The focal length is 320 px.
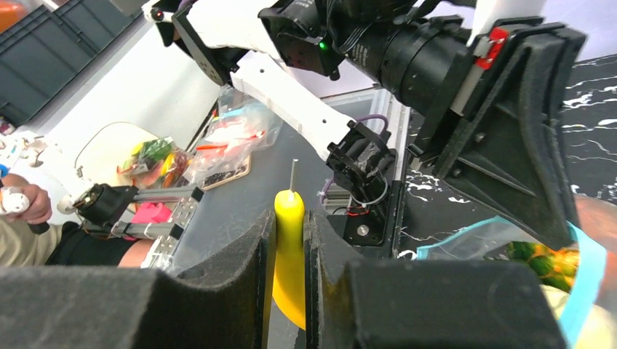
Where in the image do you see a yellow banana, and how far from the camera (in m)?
(289, 251), 0.139 m

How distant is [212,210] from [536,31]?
703 millimetres

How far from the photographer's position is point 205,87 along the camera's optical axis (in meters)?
2.643

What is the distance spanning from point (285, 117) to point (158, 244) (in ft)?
1.627

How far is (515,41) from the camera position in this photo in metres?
0.153

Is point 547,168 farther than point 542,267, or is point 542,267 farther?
point 542,267

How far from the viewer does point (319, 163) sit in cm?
67.6

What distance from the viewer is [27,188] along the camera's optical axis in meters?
0.712

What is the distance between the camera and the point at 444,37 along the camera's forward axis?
0.676 ft

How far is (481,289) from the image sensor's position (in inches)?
1.29

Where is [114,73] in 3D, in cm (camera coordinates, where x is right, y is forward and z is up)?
(-129.0, 207.4, 69.6)

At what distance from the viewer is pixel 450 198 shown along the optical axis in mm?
486

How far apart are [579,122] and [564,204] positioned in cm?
39.8

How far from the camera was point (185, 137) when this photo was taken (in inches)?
98.96

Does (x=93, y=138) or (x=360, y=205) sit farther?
(x=93, y=138)

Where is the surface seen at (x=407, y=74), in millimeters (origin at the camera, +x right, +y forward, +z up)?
(67, 213, 70)

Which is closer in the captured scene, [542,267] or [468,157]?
[468,157]

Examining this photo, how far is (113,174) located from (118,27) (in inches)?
50.28
